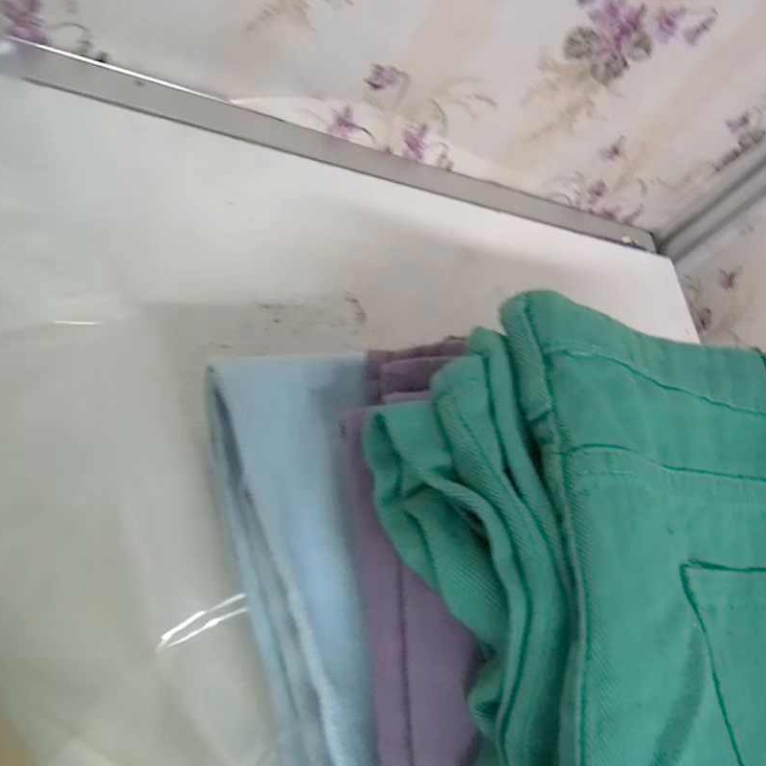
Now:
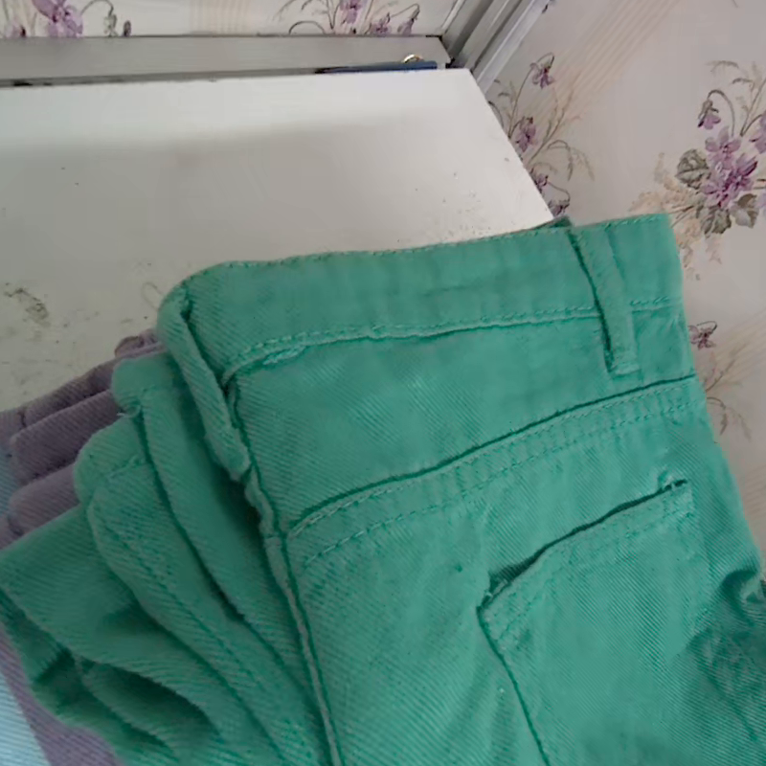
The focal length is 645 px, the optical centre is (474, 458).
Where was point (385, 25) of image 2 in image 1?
[614, 213]
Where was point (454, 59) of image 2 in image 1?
[659, 250]
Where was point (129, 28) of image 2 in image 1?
[451, 166]
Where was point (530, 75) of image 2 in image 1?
[717, 277]
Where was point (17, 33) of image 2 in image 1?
[386, 150]
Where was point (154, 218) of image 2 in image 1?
[442, 285]
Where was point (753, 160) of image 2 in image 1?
out of view
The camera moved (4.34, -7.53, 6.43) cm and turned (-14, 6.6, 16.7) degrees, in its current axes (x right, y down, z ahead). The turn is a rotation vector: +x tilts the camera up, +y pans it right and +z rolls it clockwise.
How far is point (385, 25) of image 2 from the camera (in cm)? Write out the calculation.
Match in image 1: (614, 213)
Lens distortion: small, but non-square pixels can throw off triangulation
Estimated depth ≈ 48.0 cm
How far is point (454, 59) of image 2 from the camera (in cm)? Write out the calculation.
Match in image 1: (659, 250)
Lens distortion: small, but non-square pixels can throw off triangulation
Estimated depth ≈ 53.2 cm
